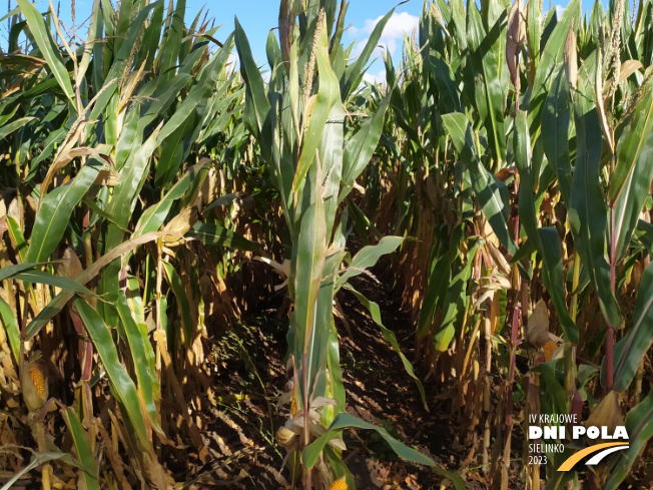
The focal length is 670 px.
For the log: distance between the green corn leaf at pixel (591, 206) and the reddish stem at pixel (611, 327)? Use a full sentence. The Euclidean distance from the green corn leaf at pixel (591, 206) to the reddish stem at pixel (611, 327) measures 0.35 m.
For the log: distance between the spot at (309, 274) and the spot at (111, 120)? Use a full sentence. The Euclidean distance from the spot at (309, 274) to the spot at (111, 120) measures 0.98 m.
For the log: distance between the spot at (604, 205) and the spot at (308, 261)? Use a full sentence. The Euclidean distance from the spot at (604, 205) to the spot at (308, 261) measures 0.87 m.
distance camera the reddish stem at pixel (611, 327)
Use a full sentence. Measured from the camera, the reddish stem at pixel (611, 327) is 1.93 m away.
